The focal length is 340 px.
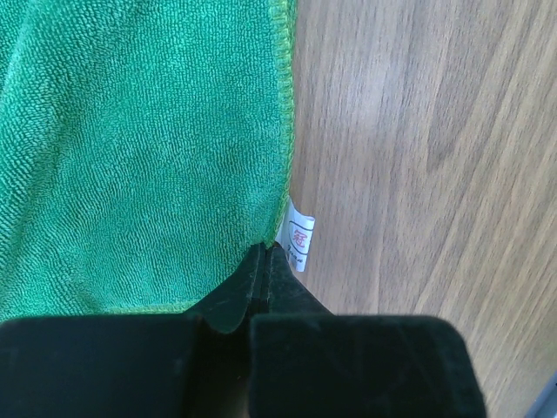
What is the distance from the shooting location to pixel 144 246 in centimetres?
14.9

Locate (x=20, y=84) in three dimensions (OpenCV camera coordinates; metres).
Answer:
(-0.084, -0.042, 0.109)

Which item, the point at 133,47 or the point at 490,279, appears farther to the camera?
the point at 490,279

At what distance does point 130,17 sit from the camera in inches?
4.21

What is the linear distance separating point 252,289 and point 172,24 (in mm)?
88

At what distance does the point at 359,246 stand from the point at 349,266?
0.036 ft

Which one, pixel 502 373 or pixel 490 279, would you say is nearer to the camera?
pixel 490 279

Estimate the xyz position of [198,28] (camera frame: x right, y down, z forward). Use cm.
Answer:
(-2.7, -6.0, 11.0)

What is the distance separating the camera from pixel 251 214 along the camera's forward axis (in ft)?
0.465

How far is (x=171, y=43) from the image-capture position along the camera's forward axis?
0.112 meters

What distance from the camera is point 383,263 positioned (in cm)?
15.7

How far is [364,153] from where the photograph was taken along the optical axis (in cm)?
13.3

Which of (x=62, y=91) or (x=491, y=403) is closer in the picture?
(x=62, y=91)

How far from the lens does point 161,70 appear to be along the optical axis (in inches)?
4.56

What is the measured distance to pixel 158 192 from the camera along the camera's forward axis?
0.138 metres

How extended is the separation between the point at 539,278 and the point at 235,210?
15.0 centimetres
